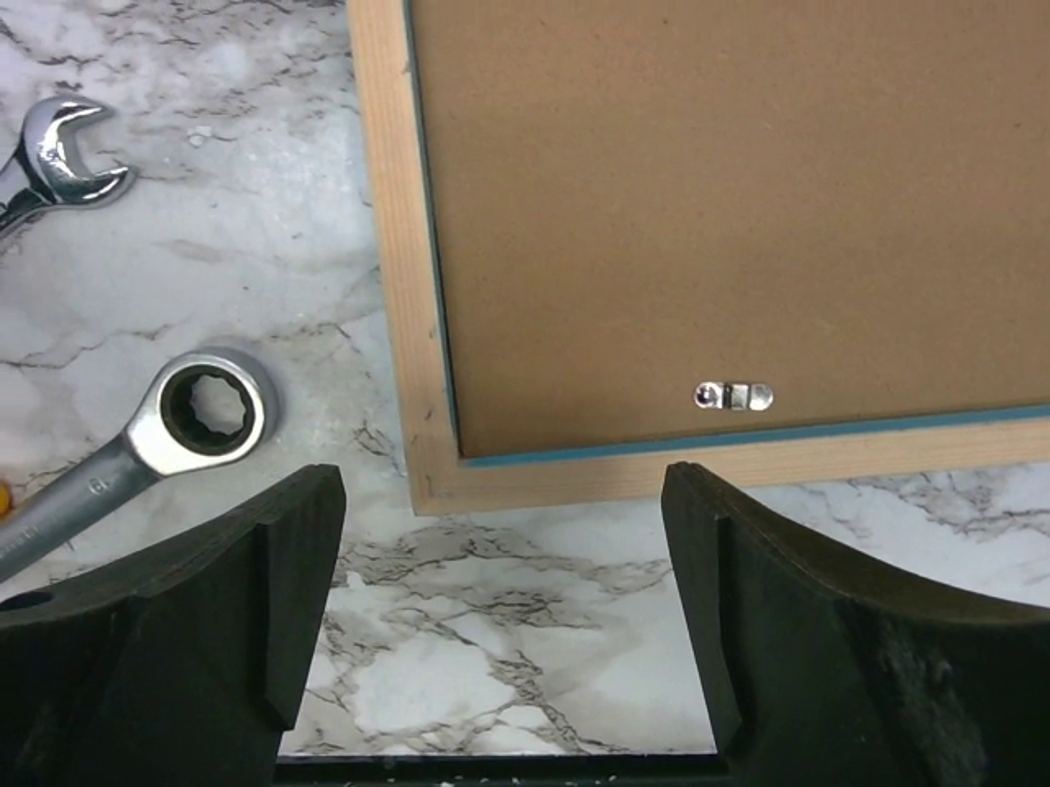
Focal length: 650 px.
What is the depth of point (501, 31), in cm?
17.1
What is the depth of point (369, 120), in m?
0.17
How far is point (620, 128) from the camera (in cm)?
18.1
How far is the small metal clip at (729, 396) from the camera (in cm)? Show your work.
Physical size ≈ 2.5 cm
Opposite edges: (694, 396), (773, 396)
Size in the image = 773 − 694 = 79 px
Distance from the camera = focal length × physical size / size in the image = 650 × 2.5 / 79 = 20.6 cm
